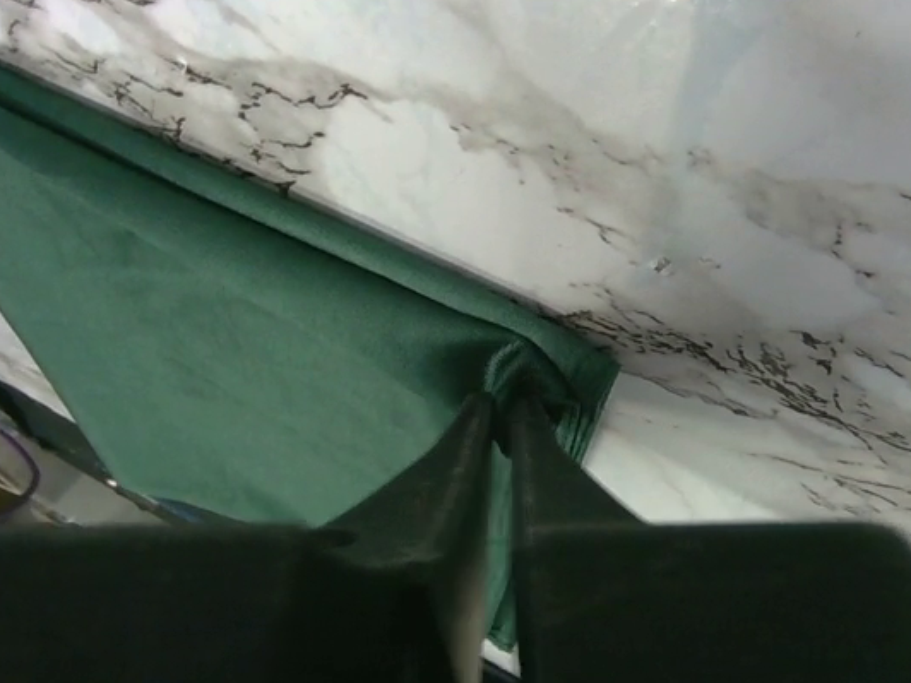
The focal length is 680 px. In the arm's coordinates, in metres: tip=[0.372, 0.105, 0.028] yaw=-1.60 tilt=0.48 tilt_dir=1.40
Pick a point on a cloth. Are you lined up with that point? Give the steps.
Cloth: pixel (254, 355)
Going straight down, the gripper lands at: (527, 371)
Gap right in the image ≈ -0.099 m
Gap up in the image ≈ -0.042 m (measured in the arm's xy plane; from this camera angle, the point appears above the landing spot)
Image right, in the arm's axes = (cos(yaw), sin(yaw)) = (cos(-1.60), sin(-1.60)) = (-0.029, -1.000)
Image up, in the arm's axes = (-sin(yaw), cos(yaw)) = (1.000, -0.029)
Move = gap right × image right + gap up × image up = -0.099 × (-0.029, -1.000) + (-0.042) × (1.000, -0.029) = (-0.039, 0.100) m
Goal = tip + move = (0.372, 0.105) + (-0.039, 0.100) = (0.333, 0.205) m
Length of the move = √((-0.039)² + 0.100²) = 0.107 m
Lined up (within 0.02 m)? 0.107 ≥ 0.02, so no
